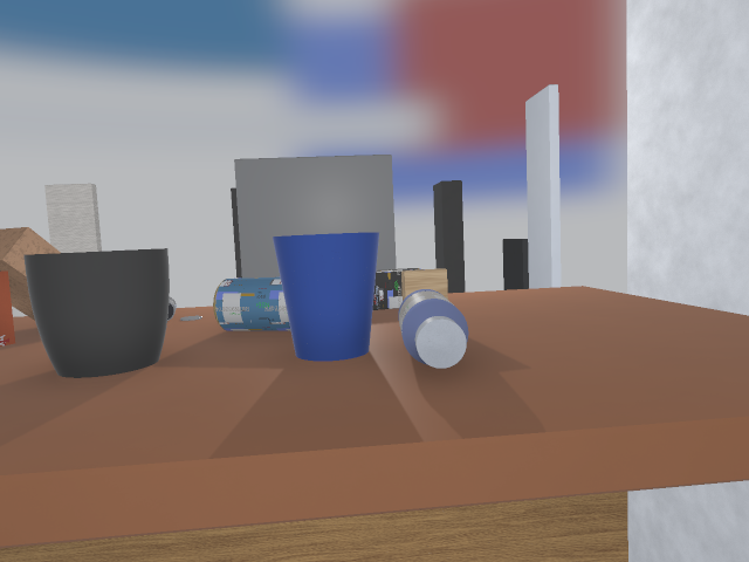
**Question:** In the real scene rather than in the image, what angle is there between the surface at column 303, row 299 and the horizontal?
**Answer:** 82°.

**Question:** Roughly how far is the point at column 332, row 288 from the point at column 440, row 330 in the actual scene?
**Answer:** 0.090 meters.

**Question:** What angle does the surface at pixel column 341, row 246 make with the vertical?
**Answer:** 8°.

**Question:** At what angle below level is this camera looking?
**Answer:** 5°.

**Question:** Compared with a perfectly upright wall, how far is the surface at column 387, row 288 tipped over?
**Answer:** 0°.

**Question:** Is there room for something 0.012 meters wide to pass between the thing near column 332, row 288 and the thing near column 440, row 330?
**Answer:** Yes.

